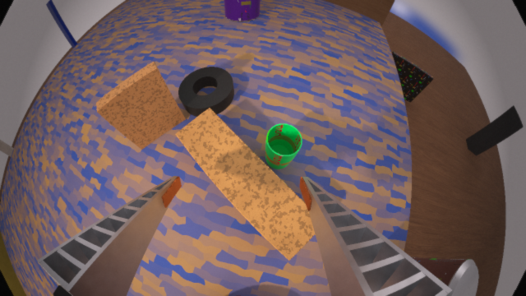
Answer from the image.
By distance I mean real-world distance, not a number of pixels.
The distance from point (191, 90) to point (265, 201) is 15.9 centimetres.
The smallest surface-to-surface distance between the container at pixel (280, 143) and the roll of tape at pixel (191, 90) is 7.2 centimetres.
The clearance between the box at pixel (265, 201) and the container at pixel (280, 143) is 0.9 centimetres.
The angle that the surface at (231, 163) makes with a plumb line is 90 degrees.
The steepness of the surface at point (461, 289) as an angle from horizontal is 0 degrees.
